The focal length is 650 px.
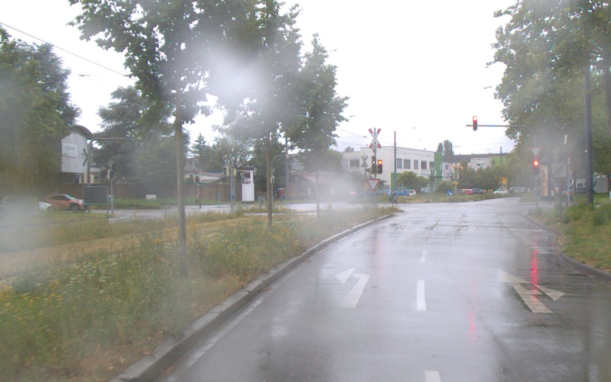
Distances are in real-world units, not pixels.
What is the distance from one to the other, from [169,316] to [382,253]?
31025 mm

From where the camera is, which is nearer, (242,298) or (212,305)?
(212,305)

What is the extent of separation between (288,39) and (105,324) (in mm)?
11380

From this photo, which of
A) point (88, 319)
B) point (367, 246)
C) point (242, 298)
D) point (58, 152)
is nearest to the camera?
point (88, 319)

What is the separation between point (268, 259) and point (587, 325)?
5668 mm

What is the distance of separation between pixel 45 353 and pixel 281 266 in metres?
7.20

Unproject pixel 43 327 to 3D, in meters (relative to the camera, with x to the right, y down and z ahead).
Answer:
(-2.08, 1.03, 5.31)

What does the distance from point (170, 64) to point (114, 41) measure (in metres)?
0.94

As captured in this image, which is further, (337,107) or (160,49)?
(337,107)

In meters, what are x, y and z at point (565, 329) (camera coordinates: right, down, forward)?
(2.89, 1.47, 7.16)

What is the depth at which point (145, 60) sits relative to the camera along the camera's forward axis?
1011cm

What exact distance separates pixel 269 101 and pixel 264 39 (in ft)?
6.70

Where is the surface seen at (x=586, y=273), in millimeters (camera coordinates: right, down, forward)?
(5399, 1505, 12327)

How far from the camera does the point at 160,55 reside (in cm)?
1016

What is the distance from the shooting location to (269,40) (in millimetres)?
16849

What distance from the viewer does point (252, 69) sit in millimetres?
17034

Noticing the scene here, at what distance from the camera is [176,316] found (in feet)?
22.3

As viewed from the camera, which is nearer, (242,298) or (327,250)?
(242,298)

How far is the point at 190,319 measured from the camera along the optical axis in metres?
6.56

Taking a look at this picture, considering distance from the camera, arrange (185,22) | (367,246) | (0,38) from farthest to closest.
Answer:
(367,246), (0,38), (185,22)

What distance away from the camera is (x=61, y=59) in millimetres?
80520

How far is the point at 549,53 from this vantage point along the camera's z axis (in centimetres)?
2494

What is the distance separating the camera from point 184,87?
34.2 ft
